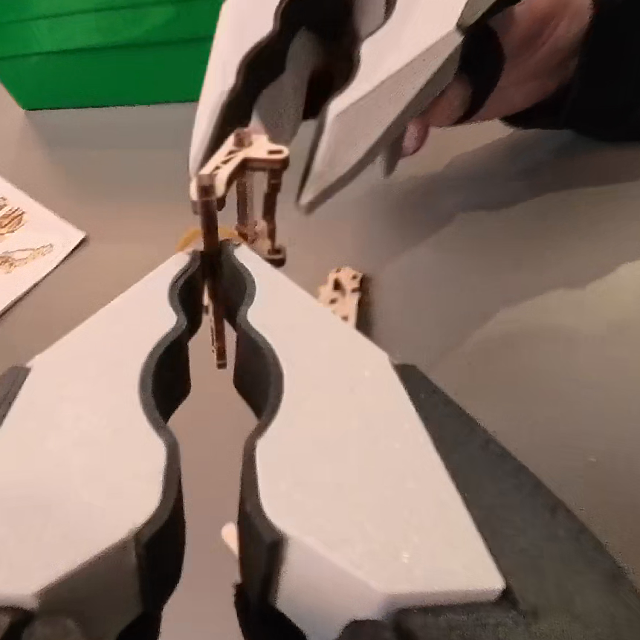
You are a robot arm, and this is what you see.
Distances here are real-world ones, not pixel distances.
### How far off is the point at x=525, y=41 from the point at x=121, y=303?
The estimated distance from the point at x=525, y=41 to the point at x=121, y=303 is 8.5 inches.

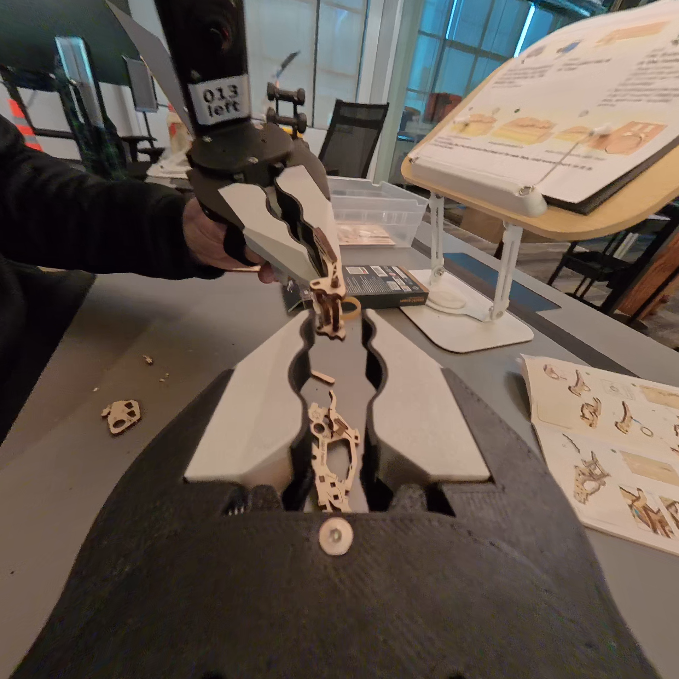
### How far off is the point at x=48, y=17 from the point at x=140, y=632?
The estimated distance from the point at x=48, y=17 to the point at x=140, y=632 is 159.4 inches.

